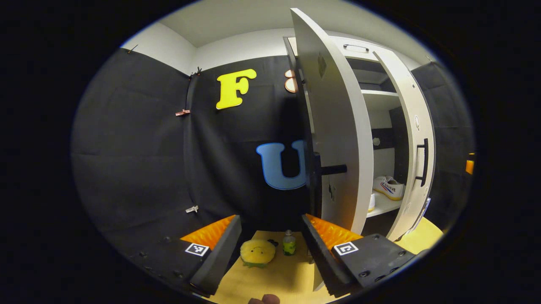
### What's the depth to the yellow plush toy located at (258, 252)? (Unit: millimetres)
Approximately 446 millimetres.

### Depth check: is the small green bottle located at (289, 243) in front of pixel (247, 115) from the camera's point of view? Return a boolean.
True

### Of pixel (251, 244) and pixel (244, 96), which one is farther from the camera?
Pixel (244, 96).

